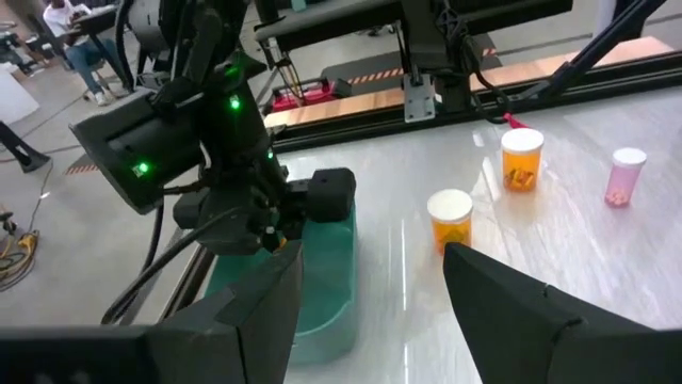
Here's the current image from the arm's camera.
[request] I need to center on the white bottle cap at (629, 156). Shift left or right? Use a full sentence.
[reply] To bring the tool in line with the white bottle cap at (629, 156), nudge it right.
[request] At what distance from the camera does the white bottle cap at (629, 156) appear? Use a full sentence.
[reply] The distance between the lens and the white bottle cap at (629, 156) is 34.0 cm.
